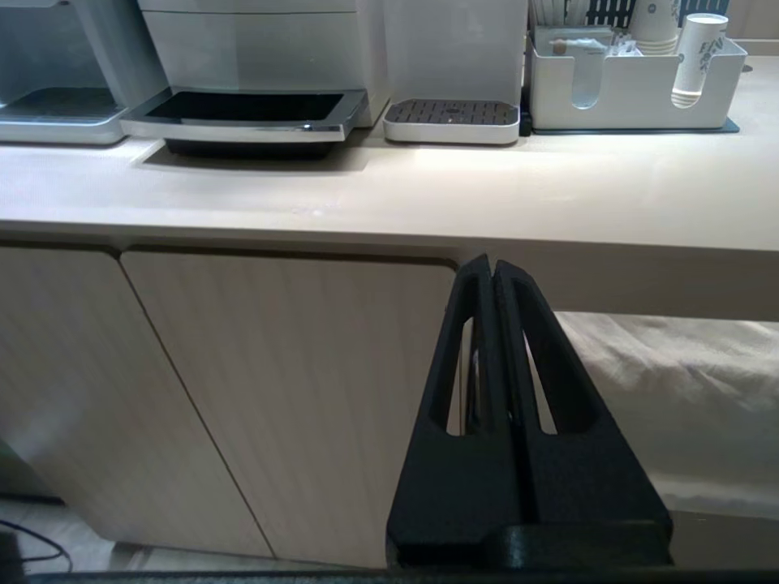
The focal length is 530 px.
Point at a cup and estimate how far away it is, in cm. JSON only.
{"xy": [650, 29], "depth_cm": 73.1}
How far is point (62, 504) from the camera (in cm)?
132.3
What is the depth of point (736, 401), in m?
0.83
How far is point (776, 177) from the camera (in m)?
0.65
